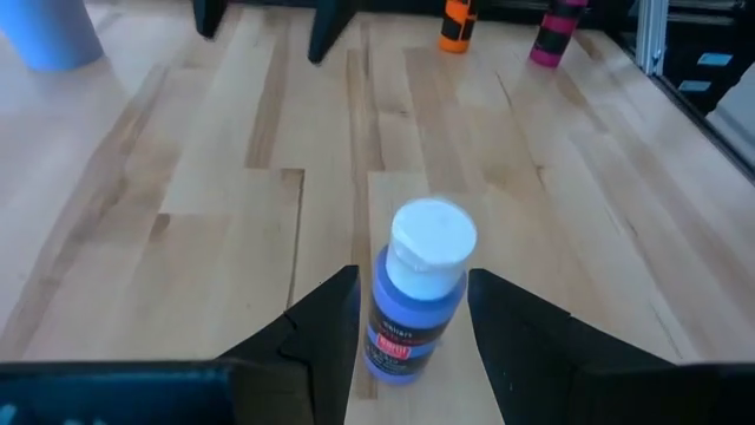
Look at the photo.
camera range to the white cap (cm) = 11.9
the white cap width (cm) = 2.4
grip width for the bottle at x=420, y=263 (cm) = 3.0
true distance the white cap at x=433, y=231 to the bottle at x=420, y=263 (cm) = 1.2
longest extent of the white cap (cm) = 3.4
